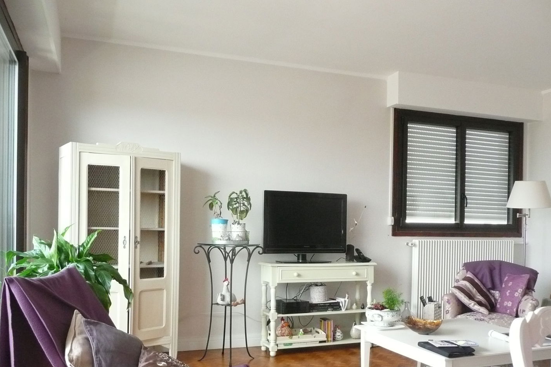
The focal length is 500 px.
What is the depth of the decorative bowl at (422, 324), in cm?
309.0
